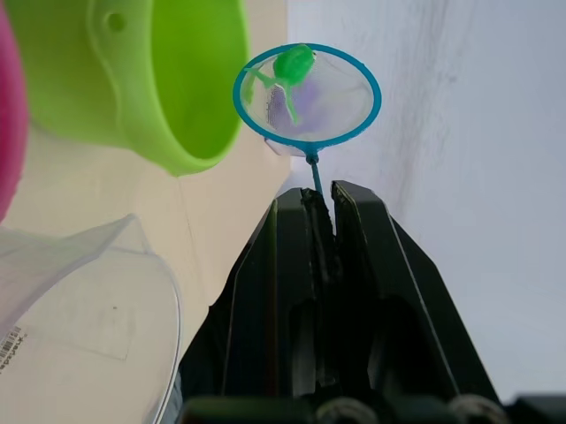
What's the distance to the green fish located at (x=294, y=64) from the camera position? 0.172 metres.
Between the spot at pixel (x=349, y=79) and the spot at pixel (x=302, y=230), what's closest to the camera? The spot at pixel (x=302, y=230).
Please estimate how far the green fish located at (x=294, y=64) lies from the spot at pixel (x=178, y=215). 0.226 metres.
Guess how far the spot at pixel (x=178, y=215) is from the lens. 0.353 metres.
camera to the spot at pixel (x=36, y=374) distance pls 0.207 metres.
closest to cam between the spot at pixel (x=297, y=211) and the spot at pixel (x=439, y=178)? The spot at pixel (x=297, y=211).
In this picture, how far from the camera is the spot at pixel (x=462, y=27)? 0.567 metres.
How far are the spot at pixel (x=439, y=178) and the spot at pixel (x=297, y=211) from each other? 0.712 metres.
